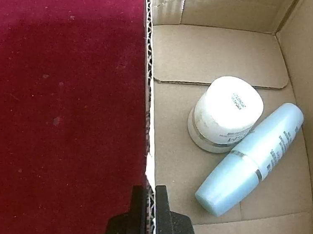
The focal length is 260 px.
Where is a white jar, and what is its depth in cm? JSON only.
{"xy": [228, 106], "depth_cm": 12.7}
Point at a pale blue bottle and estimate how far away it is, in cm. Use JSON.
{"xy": [251, 160], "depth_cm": 12.9}
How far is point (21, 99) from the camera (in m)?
0.165
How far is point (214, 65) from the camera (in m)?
0.174
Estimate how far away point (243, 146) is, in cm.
13.4
